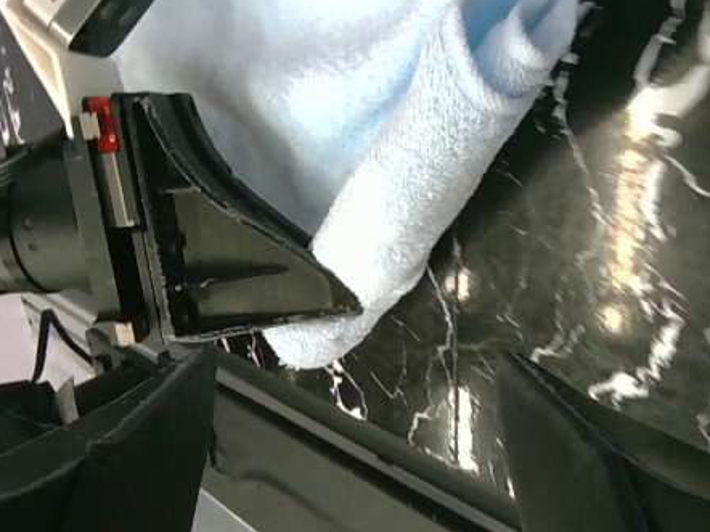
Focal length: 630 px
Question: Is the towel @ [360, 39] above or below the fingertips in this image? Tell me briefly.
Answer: The towel @ [360, 39] appears above the fingertips in the image.

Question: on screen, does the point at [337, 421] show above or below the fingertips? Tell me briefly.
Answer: The point at [337, 421] appears below the fingertips in the photo.

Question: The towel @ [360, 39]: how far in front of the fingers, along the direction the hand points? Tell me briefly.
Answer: To be level with the towel @ [360, 39], the gripper must still advance 14.0 cm.

